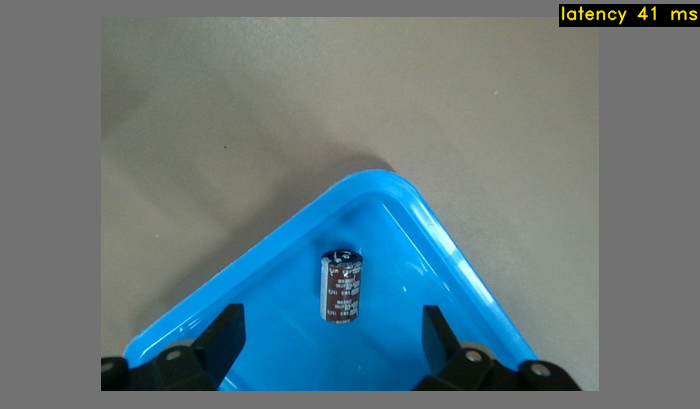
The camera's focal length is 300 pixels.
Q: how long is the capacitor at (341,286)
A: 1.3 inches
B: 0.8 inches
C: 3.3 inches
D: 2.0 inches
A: D: 2.0 inches
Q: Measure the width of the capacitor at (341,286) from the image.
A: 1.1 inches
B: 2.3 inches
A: A: 1.1 inches
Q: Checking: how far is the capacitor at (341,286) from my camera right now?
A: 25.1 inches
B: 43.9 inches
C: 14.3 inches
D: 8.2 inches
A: D: 8.2 inches
